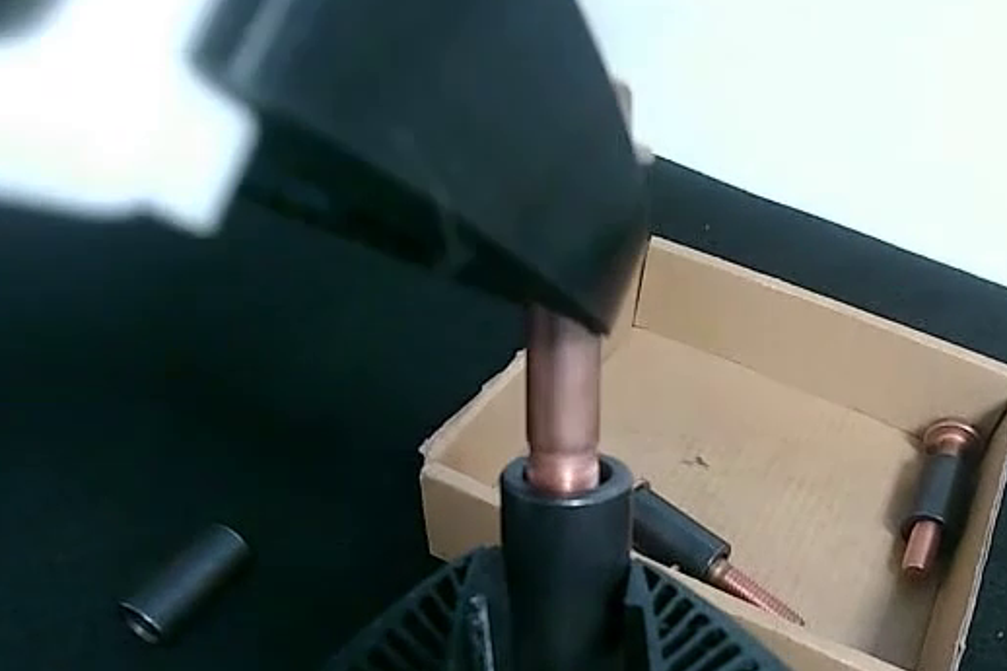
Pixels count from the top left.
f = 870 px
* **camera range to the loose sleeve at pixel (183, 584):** 25.0 cm
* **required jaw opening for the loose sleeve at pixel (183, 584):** 1.5 cm
